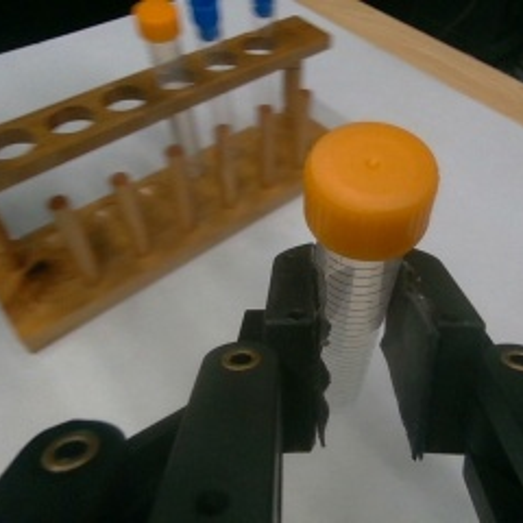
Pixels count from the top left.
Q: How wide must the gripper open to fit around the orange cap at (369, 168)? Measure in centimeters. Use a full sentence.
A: To fit around the orange cap at (369, 168), the fingers should spread 1.6 cm.
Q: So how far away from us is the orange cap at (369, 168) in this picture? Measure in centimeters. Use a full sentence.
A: The orange cap at (369, 168) sits 5.7 cm from the camera.
